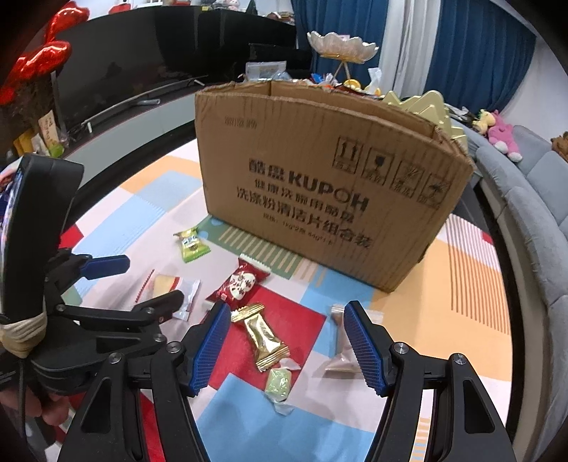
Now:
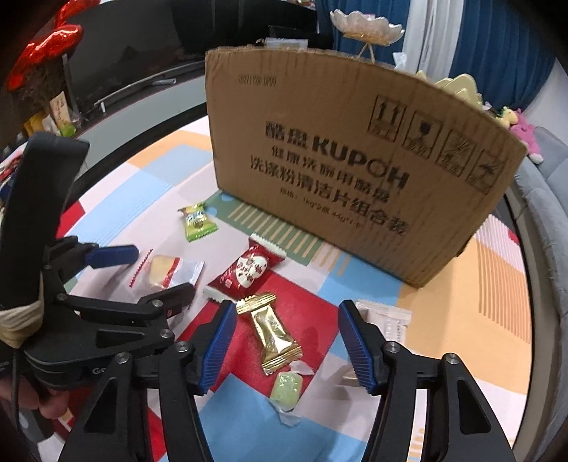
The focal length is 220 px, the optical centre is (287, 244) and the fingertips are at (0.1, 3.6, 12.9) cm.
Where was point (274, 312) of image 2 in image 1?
[263, 319]
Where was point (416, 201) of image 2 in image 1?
[377, 220]
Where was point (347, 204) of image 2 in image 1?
[320, 226]
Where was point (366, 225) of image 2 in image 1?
[337, 242]
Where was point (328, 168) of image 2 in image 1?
[302, 197]
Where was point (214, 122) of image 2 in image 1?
[204, 156]
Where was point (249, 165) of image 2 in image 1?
[236, 194]
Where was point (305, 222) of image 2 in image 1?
[286, 242]
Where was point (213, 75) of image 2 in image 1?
[202, 115]
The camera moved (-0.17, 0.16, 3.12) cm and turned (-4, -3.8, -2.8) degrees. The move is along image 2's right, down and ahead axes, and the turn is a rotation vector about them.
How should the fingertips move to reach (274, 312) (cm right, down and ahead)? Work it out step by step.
Match in image 1: (263, 319)
Lens distortion: too large to triangulate
Estimated depth: about 14.4 cm
Right of the camera: about -0.9 cm
Down from the camera: about 4.6 cm
Offset = (right, down, depth) - fingertips = (-0.9, 4.6, 14.4) - (0.1, 3.6, 12.9) = (-1.0, 1.0, 1.5) cm
Would closing now pinch that exact spot? maybe
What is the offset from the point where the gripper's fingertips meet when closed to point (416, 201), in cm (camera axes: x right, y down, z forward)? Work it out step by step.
Match in image 1: (377, 220)
Lens distortion: too large to triangulate
Estimated depth: about 11.8 cm
Right of the camera: about 8.1 cm
Down from the camera: about -2.7 cm
Offset = (right, down, depth) - fingertips = (8.1, -2.7, 11.8) - (0.1, 3.6, 12.9) = (8.0, -6.3, -1.1) cm
Would closing now pinch that exact spot? no
